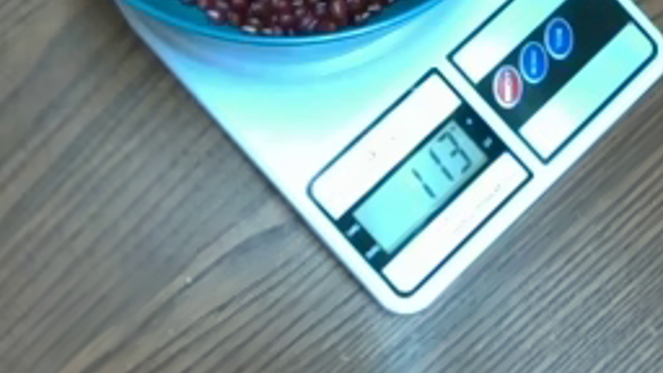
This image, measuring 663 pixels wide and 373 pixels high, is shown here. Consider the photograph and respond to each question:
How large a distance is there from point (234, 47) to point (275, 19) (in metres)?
0.02

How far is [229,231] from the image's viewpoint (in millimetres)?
326

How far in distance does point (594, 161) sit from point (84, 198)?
19.8 cm

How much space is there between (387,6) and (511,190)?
3.26 inches

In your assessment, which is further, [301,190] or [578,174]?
[578,174]

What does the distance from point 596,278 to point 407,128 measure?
0.09 meters

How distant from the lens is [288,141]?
1.011 feet

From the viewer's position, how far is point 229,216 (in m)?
0.33

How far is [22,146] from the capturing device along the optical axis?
0.33 metres

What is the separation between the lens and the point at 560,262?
0.33 m

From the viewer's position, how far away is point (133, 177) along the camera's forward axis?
329mm

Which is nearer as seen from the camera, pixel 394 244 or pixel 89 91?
pixel 394 244

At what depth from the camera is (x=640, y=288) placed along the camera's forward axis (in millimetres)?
323

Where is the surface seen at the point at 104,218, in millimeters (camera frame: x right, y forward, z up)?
(-86, 327, -11)

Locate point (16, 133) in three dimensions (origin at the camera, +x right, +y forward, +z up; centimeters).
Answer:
(-12.2, 33.2, 2.1)

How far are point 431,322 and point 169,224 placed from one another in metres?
0.10

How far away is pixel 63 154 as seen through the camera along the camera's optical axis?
33.1cm

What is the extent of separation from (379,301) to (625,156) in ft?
0.37

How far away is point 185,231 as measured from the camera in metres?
0.33

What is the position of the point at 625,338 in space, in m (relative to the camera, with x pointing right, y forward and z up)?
(0.111, 0.321, -0.056)
